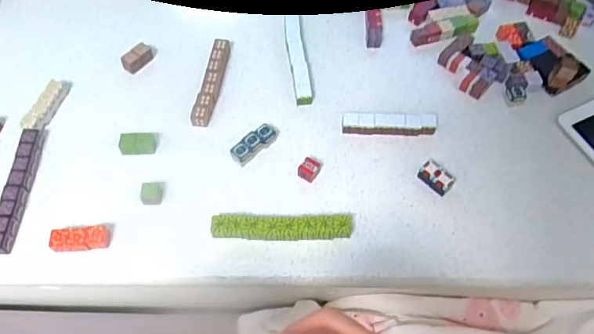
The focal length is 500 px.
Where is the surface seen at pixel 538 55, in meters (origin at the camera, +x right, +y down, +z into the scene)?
(0.352, -0.162, 0.729)

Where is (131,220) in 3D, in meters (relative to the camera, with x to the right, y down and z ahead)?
(-0.204, 0.066, 0.618)

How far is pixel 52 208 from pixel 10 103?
0.636ft

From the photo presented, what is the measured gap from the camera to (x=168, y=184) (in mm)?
638

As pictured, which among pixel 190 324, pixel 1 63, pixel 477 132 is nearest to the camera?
pixel 477 132

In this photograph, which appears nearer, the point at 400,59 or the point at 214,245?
the point at 214,245

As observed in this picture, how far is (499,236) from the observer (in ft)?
1.975

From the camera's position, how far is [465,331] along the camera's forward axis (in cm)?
69.7

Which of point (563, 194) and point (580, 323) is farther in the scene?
point (580, 323)

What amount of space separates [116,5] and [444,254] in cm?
63.8

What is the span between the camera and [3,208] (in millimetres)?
598

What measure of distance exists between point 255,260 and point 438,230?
221 millimetres

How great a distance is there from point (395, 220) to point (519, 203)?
16.0 centimetres

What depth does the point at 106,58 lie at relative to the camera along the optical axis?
75.7 centimetres

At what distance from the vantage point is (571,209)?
620mm

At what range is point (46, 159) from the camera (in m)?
0.656

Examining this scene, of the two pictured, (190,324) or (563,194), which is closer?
(563,194)

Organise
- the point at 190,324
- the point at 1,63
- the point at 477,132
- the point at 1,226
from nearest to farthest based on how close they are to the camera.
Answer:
the point at 1,226, the point at 477,132, the point at 1,63, the point at 190,324

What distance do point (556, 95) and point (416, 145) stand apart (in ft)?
0.771

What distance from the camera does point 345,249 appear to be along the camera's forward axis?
1.932 ft

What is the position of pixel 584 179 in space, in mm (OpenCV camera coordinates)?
(366, 15, 638)

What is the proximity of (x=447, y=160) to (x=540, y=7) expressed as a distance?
35.5 centimetres

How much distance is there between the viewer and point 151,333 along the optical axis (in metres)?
0.848
